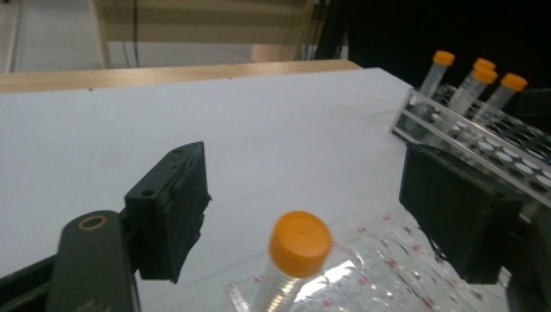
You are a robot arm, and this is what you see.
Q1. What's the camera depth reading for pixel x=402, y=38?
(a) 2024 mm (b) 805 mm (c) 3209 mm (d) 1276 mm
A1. (d)

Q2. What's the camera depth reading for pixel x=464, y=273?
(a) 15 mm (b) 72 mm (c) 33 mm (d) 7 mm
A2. (b)

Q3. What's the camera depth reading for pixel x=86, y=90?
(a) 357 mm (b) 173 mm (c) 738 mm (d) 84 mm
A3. (a)

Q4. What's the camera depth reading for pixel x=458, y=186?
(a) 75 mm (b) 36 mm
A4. (a)

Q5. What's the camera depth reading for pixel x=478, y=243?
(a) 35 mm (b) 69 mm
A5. (b)

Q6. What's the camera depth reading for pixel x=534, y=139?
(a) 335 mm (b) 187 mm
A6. (a)

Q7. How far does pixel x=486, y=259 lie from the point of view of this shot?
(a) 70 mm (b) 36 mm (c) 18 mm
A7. (a)

